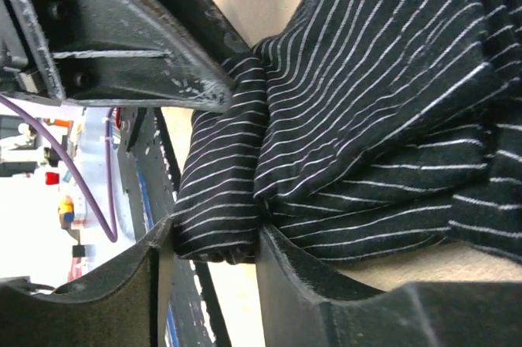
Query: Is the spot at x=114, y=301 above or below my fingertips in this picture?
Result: The spot at x=114, y=301 appears below the fingertips in the picture.
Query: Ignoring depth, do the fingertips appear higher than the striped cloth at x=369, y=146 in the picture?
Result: No.
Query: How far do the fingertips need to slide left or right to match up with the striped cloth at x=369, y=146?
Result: Roughly 3.9 cm right.
